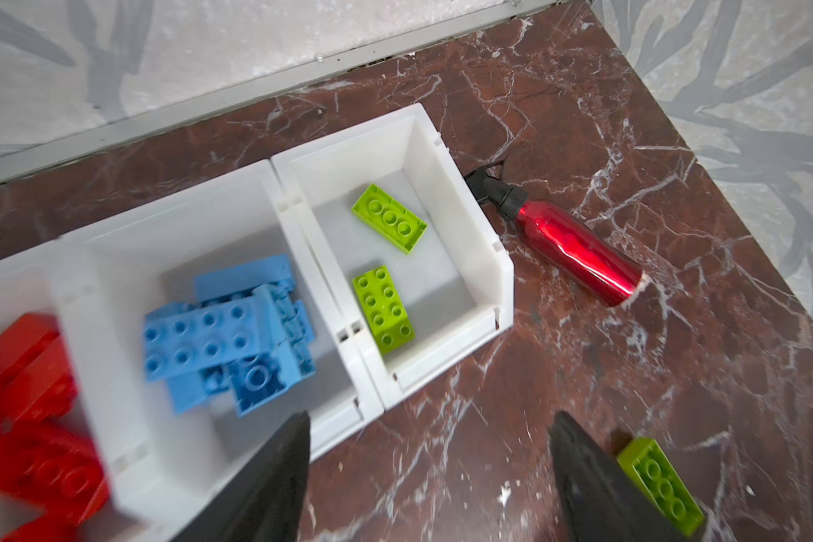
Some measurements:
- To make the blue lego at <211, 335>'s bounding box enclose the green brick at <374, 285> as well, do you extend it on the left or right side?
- right
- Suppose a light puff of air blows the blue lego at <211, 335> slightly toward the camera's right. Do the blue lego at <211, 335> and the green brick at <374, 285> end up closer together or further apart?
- closer together
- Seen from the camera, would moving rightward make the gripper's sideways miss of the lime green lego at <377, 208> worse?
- yes
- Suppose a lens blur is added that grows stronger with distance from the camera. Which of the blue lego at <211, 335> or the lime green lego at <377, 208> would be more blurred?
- the lime green lego
